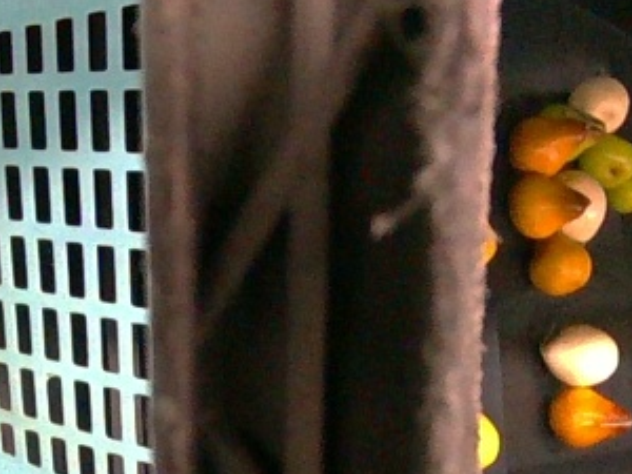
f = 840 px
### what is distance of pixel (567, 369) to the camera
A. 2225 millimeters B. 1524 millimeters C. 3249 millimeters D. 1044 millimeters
D.

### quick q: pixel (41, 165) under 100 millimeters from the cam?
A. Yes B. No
B.

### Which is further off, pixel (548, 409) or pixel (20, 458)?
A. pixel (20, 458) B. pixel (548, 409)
B.

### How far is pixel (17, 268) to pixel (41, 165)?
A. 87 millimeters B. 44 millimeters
B.

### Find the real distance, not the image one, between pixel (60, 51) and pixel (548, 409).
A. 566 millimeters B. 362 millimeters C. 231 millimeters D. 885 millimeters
D.

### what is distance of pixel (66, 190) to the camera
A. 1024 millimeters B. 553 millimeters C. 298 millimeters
C.

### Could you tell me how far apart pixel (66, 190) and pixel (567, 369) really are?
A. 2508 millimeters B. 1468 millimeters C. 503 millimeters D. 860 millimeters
D.

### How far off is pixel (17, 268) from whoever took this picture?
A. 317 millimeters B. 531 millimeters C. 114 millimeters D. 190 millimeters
A.

